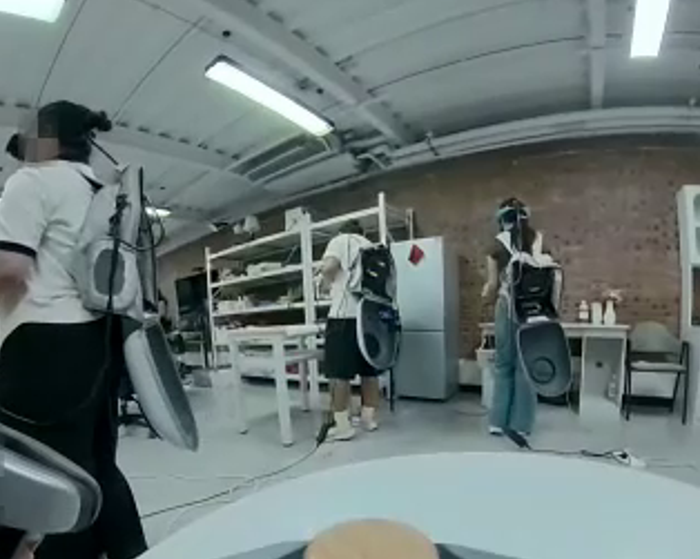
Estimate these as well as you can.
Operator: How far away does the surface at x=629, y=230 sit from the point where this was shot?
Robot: Roughly 255 cm from the viewpoint.
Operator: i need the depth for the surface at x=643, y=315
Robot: Depth: 240 cm.
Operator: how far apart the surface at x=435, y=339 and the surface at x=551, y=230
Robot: It comes to 154 cm.
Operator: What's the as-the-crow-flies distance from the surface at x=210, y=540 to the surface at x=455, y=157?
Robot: It's about 389 cm.
